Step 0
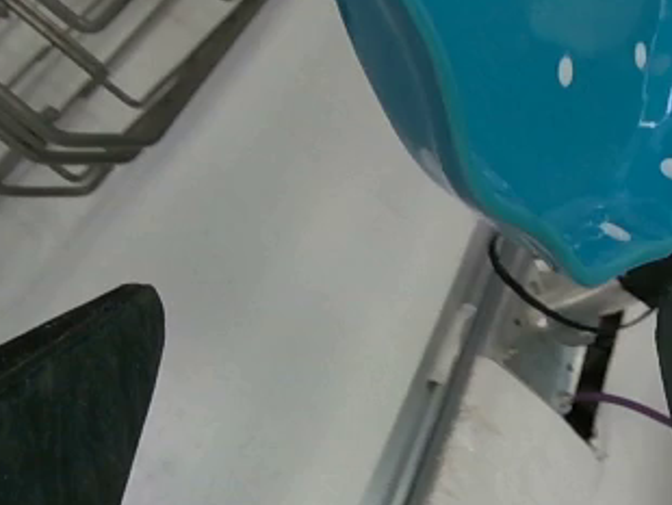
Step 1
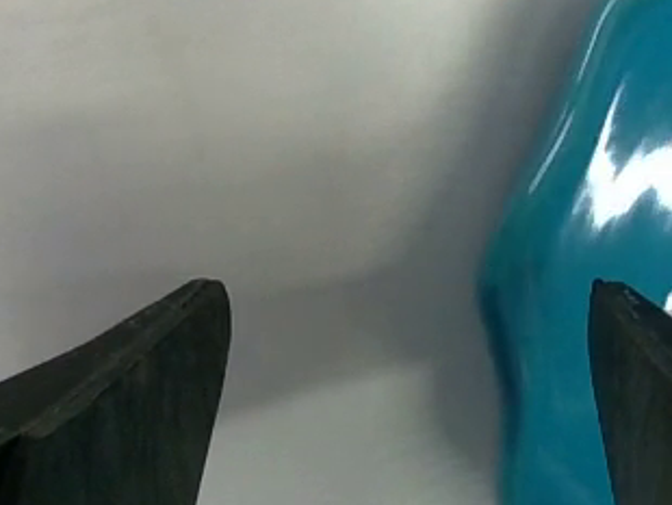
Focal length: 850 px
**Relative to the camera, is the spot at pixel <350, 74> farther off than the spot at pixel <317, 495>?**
no

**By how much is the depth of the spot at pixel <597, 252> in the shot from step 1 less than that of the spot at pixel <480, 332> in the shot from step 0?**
44.1cm

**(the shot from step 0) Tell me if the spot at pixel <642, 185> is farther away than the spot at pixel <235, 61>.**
no

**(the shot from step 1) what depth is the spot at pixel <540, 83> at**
15.9cm

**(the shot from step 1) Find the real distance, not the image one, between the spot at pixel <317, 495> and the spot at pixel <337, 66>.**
8.8cm

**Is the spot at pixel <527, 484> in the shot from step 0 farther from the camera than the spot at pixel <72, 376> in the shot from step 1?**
yes

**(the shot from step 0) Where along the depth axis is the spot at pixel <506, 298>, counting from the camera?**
62.3cm

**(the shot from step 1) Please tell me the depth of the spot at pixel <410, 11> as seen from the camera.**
15.1cm

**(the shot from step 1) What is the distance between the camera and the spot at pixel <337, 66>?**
15.2cm

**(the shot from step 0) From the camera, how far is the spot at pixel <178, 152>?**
51.6cm

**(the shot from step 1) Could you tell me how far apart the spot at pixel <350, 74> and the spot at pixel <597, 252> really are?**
5.9cm

